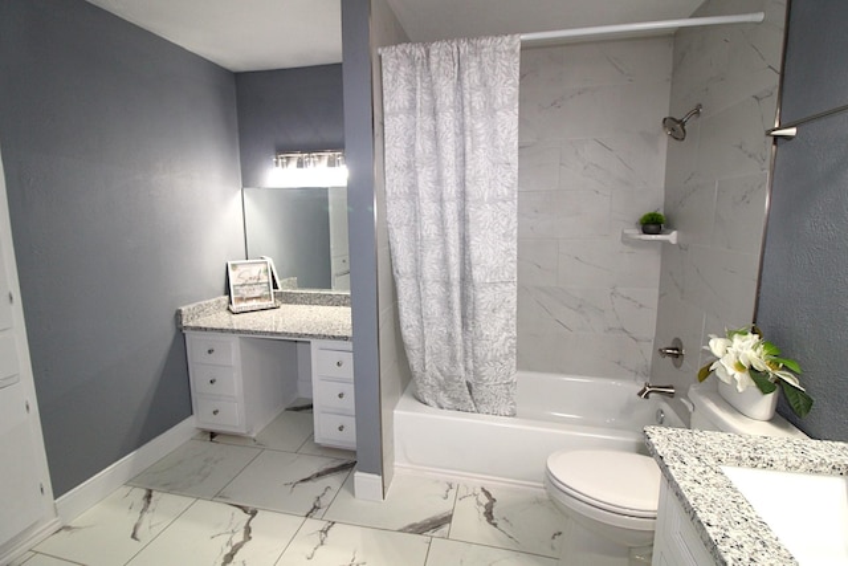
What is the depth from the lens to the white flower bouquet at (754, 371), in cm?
125.6
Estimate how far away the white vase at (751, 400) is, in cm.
127.3
